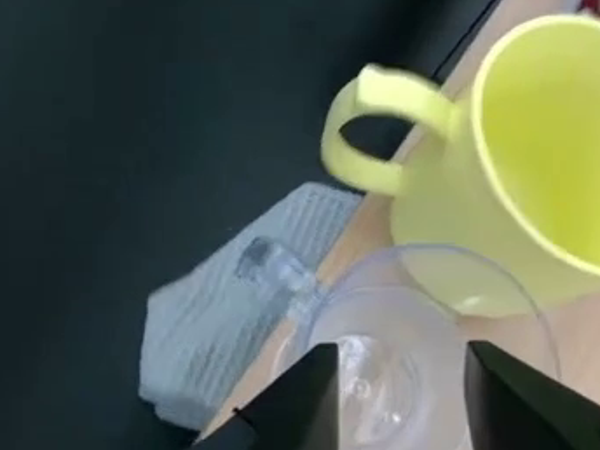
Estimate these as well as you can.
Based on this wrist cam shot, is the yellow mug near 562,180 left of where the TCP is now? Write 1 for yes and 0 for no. 0
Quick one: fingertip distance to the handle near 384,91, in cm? ~8.9 centimetres
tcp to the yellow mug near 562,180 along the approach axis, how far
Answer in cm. ~12.3 centimetres
